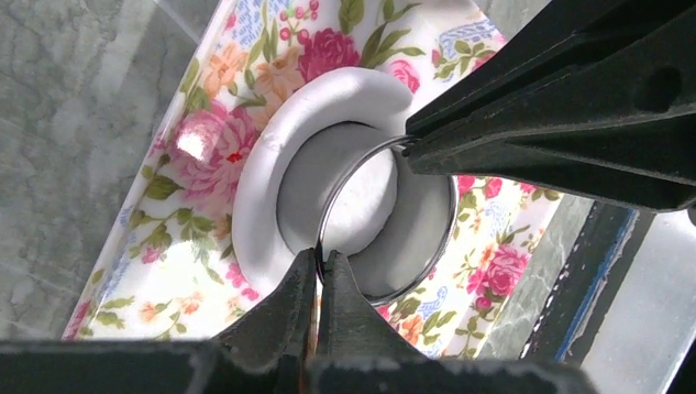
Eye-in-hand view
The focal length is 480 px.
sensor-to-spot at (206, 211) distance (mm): 151
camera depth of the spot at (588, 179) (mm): 139
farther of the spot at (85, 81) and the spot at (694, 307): spot at (694, 307)
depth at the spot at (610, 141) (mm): 121
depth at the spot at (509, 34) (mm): 215
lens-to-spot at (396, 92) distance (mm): 163
